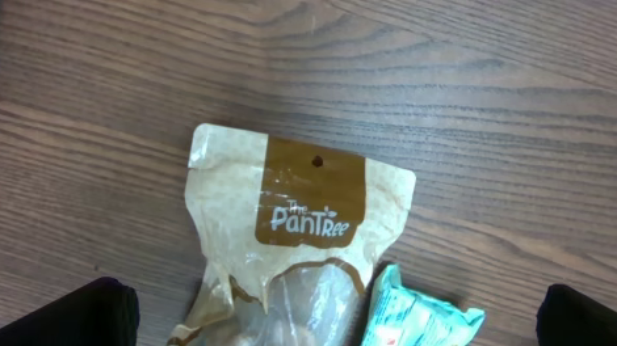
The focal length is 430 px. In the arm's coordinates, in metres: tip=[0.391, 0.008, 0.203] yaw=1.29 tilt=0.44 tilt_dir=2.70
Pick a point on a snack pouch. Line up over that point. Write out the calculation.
Snack pouch: pixel (298, 205)
Going straight down, the gripper lands at: (312, 205)
Error right in the picture ≈ -0.007 m
Error up in the picture ≈ 0.000 m
Picture right, in the arm's axes = (cos(yaw), sin(yaw)) = (cos(1.29), sin(1.29)) = (0.277, 0.961)
Picture up, in the arm's axes = (-sin(yaw), cos(yaw)) = (-0.961, 0.277)
Move = error right × picture right + error up × picture up = -0.007 × (0.277, 0.961) + 0.000 × (-0.961, 0.277) = (-0.002, -0.007) m
Goal = tip + move = (0.391, 0.008) + (-0.002, -0.007) = (0.389, 0.001) m
Length of the move = √((-0.002)² + (-0.007)²) = 0.007 m
Lined up already (within 0.02 m)? 0.007 < 0.02, so yes
